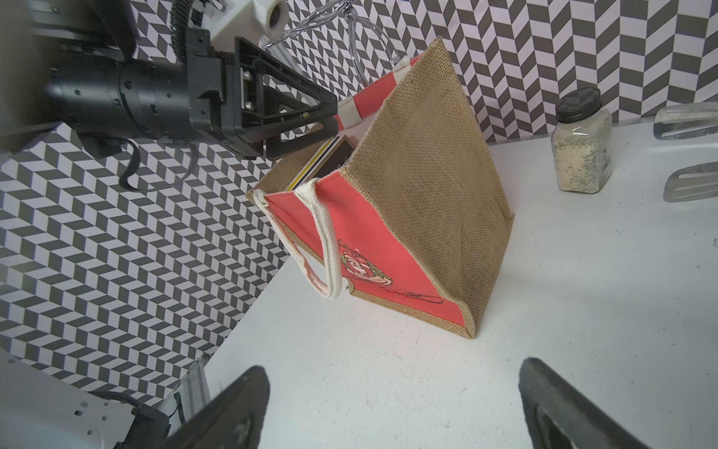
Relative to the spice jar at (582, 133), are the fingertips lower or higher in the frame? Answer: Lower
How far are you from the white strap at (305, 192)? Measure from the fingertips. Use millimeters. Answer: 143 millimeters
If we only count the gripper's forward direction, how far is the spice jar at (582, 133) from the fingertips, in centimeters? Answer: 24.0 centimeters
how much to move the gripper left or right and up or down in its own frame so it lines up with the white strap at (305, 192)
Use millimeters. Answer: Left by 53 millimeters; up by 23 millimeters
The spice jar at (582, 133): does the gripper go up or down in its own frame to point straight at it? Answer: Up
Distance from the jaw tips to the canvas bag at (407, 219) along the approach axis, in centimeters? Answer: 13.4 centimeters
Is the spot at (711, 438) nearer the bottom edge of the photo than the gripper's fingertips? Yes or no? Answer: Yes
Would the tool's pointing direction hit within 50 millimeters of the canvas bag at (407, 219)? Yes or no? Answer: Yes
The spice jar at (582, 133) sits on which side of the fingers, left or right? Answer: Right
